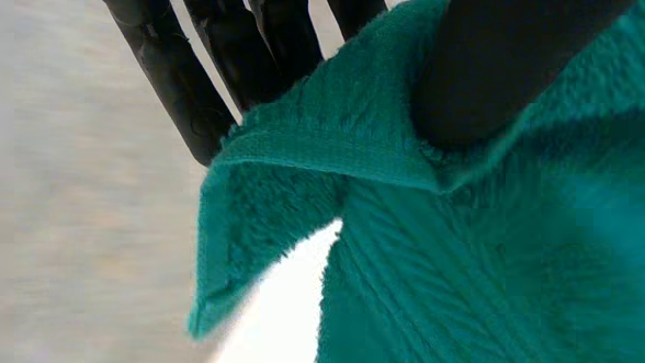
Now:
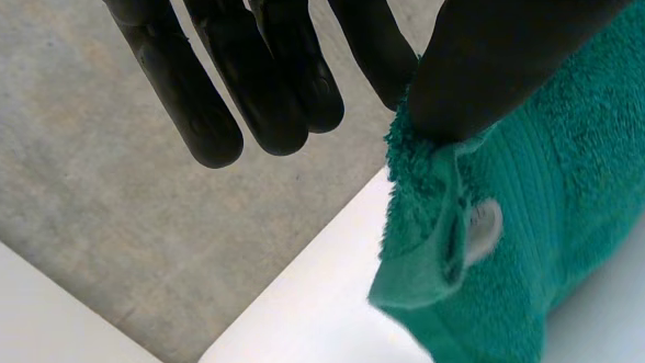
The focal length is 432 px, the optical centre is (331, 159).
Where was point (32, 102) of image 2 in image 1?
out of view
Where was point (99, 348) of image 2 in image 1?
out of view
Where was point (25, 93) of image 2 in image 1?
out of view
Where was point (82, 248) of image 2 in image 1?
out of view
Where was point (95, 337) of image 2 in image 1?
out of view
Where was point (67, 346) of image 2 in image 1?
out of view
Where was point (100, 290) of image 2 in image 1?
out of view
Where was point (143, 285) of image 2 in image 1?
out of view
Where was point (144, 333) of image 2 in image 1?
out of view
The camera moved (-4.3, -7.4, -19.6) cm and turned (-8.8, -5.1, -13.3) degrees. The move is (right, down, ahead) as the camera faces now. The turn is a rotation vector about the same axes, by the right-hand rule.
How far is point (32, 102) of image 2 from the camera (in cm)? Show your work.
Same point in image 1: out of view, so can't triangulate
Depth ≈ 57.7 cm
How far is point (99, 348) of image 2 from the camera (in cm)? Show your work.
Same point in image 1: out of view, so can't triangulate
Depth ≈ 56.6 cm
